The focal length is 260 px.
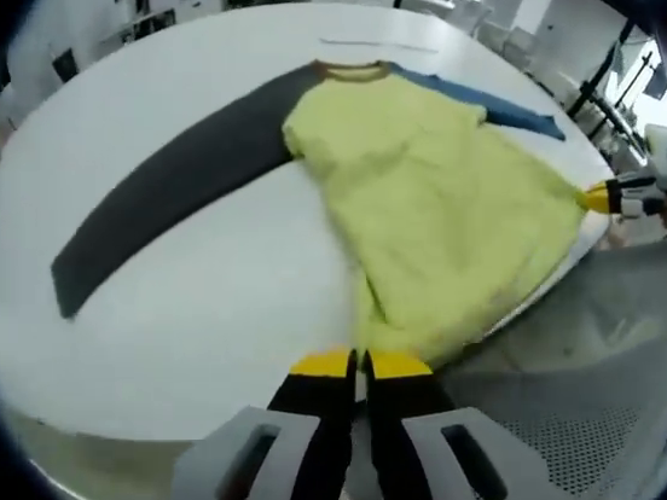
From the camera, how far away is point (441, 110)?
0.31m

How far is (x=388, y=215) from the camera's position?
208 mm

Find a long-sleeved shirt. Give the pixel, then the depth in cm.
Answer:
[444,210], 21.7 cm

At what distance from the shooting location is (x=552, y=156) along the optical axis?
0.32 meters

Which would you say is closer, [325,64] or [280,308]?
[280,308]

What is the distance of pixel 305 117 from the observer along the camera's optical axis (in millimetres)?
259

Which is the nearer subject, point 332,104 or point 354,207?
point 354,207

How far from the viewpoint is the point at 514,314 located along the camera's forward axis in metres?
0.19

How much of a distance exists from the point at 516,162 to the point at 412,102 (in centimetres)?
17.1

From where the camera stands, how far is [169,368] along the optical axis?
0.487 feet

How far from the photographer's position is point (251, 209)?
212mm

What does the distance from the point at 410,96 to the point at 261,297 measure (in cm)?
33.9

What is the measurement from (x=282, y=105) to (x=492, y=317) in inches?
12.59

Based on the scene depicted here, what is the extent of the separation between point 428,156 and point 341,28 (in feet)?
1.72

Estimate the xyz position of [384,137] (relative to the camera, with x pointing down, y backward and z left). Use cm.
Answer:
(-12.5, -26.1, -5.5)

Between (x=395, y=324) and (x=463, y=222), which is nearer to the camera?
(x=395, y=324)

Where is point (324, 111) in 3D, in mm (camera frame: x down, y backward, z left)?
(-162, -270, 13)

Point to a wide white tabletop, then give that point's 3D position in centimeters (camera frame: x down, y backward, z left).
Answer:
(202, 307), at (4.4, -17.3, 9.9)

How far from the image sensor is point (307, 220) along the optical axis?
0.696ft
